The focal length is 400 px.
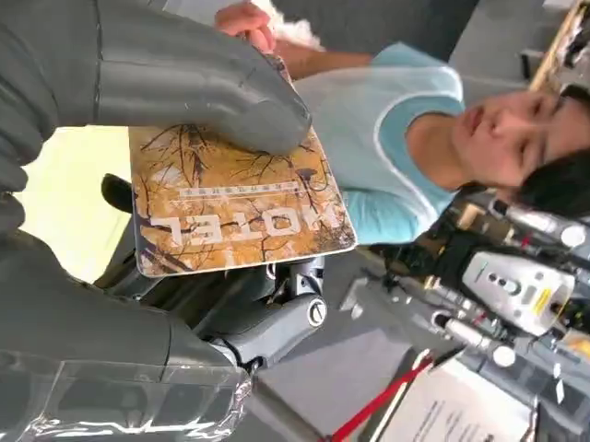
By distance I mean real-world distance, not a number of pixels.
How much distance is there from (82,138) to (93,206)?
9.7 cm

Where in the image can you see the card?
(237,207)

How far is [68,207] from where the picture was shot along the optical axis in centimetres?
50.5

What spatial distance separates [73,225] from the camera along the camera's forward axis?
52.1cm

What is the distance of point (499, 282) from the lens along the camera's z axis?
165.0 cm

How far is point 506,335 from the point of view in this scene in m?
1.70

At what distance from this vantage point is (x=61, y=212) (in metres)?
0.50

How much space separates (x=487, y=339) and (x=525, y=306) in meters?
0.23

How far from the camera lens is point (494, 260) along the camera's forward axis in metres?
1.68

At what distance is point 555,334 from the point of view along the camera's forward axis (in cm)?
154.3

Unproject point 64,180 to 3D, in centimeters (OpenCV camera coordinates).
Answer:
(-28.2, -4.9, 48.7)

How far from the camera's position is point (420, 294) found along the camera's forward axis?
1986 millimetres

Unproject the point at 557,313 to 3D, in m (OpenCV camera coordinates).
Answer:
(1.028, 0.363, 1.544)
